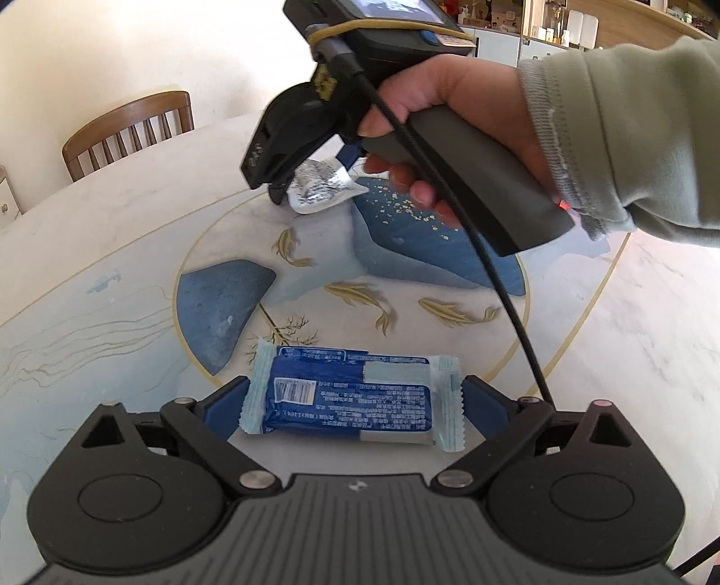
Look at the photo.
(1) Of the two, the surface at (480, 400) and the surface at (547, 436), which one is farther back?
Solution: the surface at (480, 400)
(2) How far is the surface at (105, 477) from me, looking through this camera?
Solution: 1.9 inches
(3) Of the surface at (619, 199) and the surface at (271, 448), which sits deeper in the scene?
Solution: the surface at (271, 448)
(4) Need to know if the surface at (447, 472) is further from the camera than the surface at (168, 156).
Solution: no
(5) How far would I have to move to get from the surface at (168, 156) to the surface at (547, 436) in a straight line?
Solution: 19.9 inches
